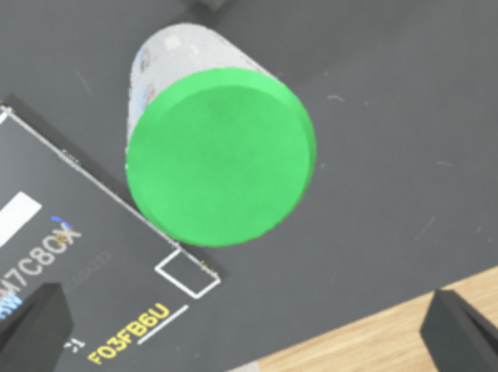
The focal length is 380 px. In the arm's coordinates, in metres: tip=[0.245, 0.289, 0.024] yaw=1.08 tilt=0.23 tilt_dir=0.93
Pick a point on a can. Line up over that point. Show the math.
Can: pixel (214, 139)
Spot straight below the gripper: (207, 191)
Error right in the image ≈ 0.003 m
Error up in the image ≈ 0.018 m
Image right, in the arm's axes = (cos(yaw), sin(yaw)) = (cos(1.08), sin(1.08)) = (0.471, 0.882)
Image up, in the arm's axes = (-sin(yaw), cos(yaw)) = (-0.882, 0.471)
Move = error right · image right + error up · image up = 0.003 · (0.471, 0.882) + 0.018 · (-0.882, 0.471) = (-0.014, 0.011) m
New position = tip + move = (0.245, 0.289) + (-0.014, 0.011) = (0.231, 0.300) m
Distance to move = √((-0.014)² + 0.011²) = 0.018 m
Lined up already (within 0.02 m)? 0.018 < 0.02, so yes
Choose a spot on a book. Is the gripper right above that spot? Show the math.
Book: pixel (40, 232)
Spot straight below the gripper: (207, 191)
Error right in the image ≈ -0.098 m
Error up in the image ≈ -0.080 m
Image right, in the arm's axes = (cos(yaw), sin(yaw)) = (cos(1.08), sin(1.08)) = (0.471, 0.882)
Image up, in the arm's axes = (-sin(yaw), cos(yaw)) = (-0.882, 0.471)
Move = error right · image right + error up · image up = -0.098 · (0.471, 0.882) + (-0.080) · (-0.882, 0.471) = (0.024, -0.124) m
New position = tip + move = (0.245, 0.289) + (0.024, -0.124) = (0.269, 0.165) m
Distance to move = √(0.024² + (-0.124)²) = 0.126 m
Lined up (within 0.02 m)? 0.126 ≥ 0.02, so no
